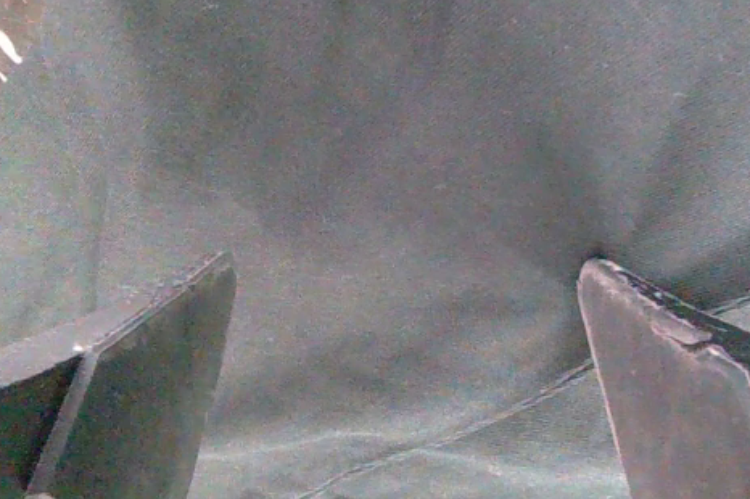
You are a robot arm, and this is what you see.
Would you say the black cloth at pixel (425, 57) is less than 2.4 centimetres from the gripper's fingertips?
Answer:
no
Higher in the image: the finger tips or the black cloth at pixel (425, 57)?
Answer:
the black cloth at pixel (425, 57)
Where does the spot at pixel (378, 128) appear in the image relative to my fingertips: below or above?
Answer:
above
